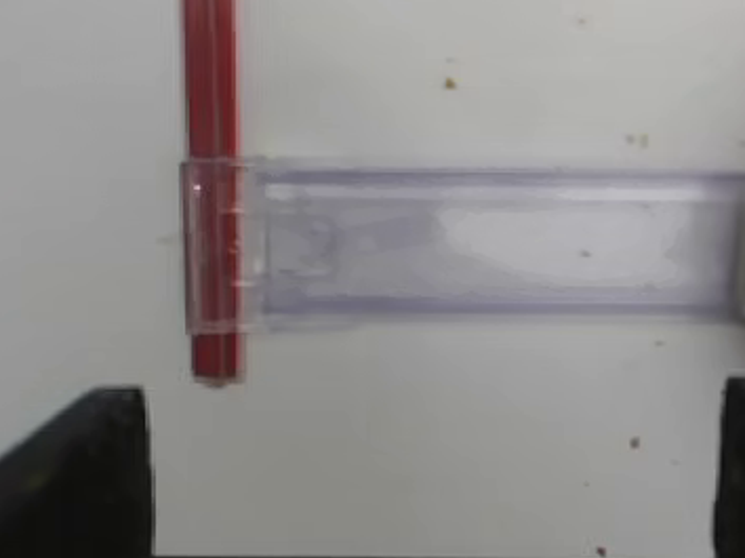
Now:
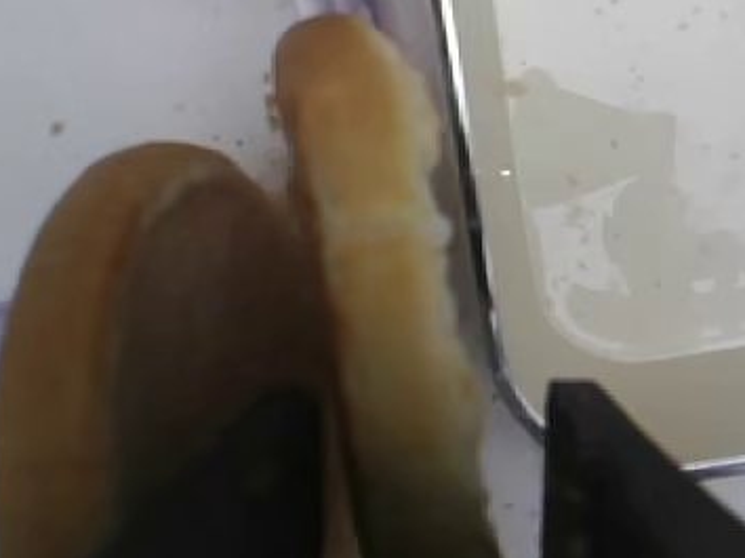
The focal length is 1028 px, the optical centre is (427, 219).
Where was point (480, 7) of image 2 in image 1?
out of view
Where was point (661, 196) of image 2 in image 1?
out of view
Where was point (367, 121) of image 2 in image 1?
out of view
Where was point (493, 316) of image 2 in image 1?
out of view
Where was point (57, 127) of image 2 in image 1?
out of view
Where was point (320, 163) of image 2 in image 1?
moved
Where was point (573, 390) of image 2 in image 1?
on the gripper
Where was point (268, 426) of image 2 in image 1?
on the gripper
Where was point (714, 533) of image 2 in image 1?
on the gripper
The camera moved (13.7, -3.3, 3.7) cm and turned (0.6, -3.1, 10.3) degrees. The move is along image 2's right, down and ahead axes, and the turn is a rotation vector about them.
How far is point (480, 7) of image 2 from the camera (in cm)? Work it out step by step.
In image 1: out of view, so can't triangulate
Depth by eye ~ 17.0 cm
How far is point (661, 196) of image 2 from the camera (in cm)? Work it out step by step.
In image 1: out of view, so can't triangulate
Depth by eye ~ 18.1 cm
